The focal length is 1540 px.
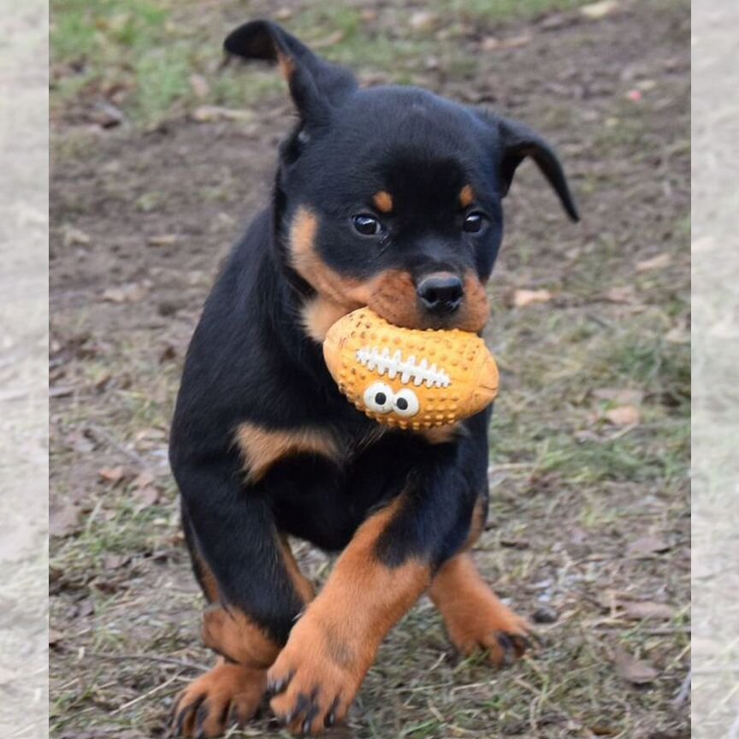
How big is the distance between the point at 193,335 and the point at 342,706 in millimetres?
942

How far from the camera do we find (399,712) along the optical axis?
3.32 m

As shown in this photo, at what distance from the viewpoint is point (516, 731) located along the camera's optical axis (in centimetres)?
325

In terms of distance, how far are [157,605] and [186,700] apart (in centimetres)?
63

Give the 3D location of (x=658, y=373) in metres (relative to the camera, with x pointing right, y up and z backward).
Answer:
(0.99, -0.01, -5.28)

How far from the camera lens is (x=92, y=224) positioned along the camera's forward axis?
668 centimetres

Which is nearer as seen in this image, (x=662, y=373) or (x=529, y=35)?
(x=662, y=373)

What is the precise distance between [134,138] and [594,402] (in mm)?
3388

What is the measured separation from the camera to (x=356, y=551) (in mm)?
3072

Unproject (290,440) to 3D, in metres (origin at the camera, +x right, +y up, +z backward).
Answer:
(-0.16, -0.15, -3.15)

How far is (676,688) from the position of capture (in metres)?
3.41

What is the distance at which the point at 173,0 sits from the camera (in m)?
9.39

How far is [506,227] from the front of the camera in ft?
21.5

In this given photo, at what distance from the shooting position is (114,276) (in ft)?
20.2

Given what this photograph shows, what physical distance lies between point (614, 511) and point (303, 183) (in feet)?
5.38

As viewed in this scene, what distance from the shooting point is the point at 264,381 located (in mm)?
3150

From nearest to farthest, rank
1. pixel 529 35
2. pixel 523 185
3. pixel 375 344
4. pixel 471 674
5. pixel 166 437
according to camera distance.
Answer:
pixel 375 344 < pixel 471 674 < pixel 166 437 < pixel 523 185 < pixel 529 35

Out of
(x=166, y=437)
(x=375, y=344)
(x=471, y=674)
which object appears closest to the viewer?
(x=375, y=344)

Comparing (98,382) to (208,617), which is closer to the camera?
(208,617)

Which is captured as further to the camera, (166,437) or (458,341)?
(166,437)

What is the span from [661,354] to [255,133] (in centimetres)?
297

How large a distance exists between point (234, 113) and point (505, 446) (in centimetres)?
361

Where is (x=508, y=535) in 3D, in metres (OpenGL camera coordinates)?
(0.38, -0.46, -4.24)
